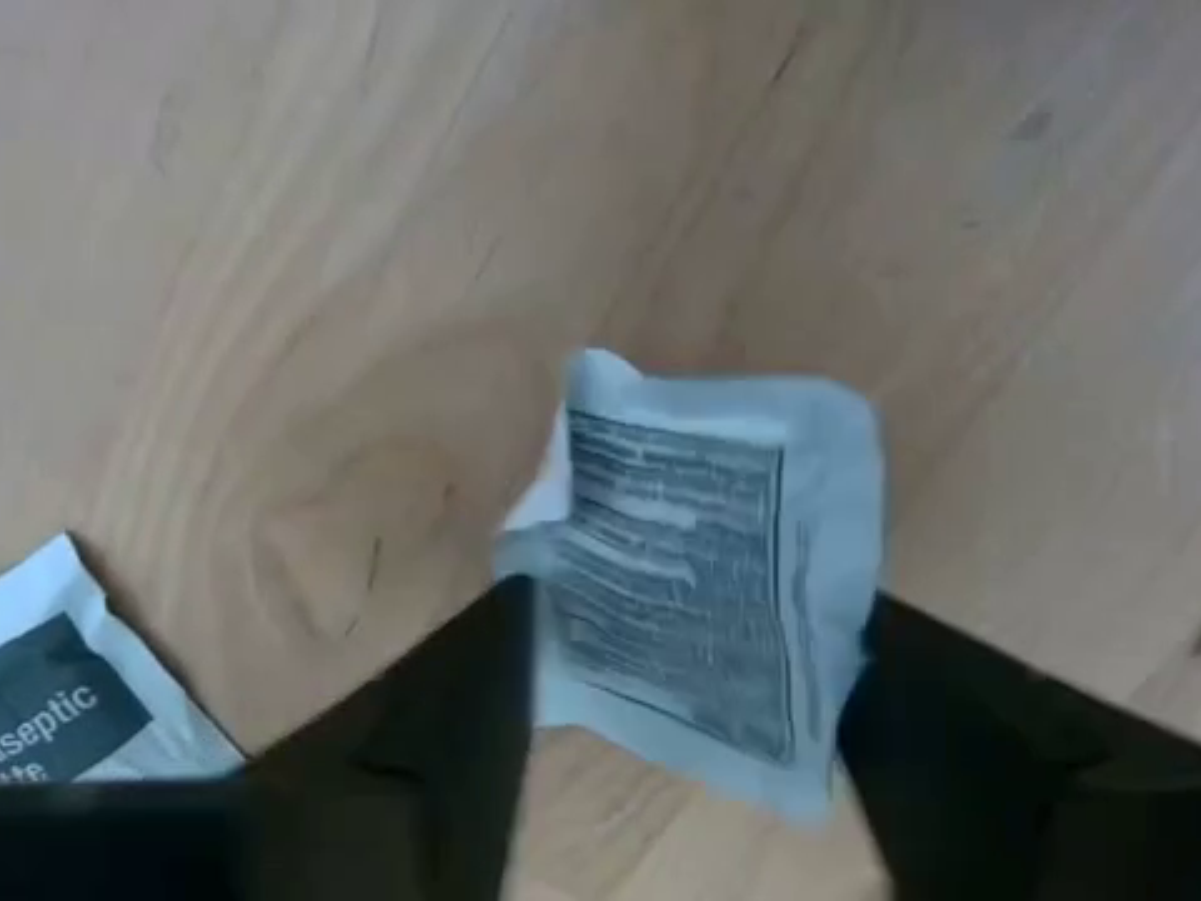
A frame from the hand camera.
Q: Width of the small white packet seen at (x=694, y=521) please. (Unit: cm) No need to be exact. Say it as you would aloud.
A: four centimetres
